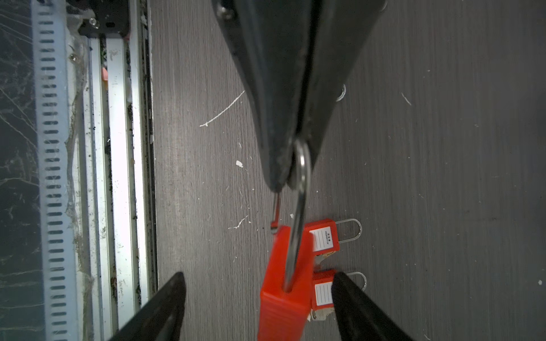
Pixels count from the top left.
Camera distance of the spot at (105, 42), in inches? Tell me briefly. The spot at (105, 42) lies at roughly 10.2 inches from the camera.
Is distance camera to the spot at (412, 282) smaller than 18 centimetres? No
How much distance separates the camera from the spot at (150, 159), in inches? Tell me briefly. Seen from the camera, the spot at (150, 159) lies at a depth of 10.4 inches.
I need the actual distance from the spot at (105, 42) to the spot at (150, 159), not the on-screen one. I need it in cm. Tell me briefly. The spot at (105, 42) and the spot at (150, 159) sit about 16.0 centimetres from each other.
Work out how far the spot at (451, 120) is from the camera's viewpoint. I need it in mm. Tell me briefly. The camera sees the spot at (451, 120) at a depth of 299 millimetres.
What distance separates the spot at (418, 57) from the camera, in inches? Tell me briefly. From the viewpoint of this photo, the spot at (418, 57) is 11.6 inches away.
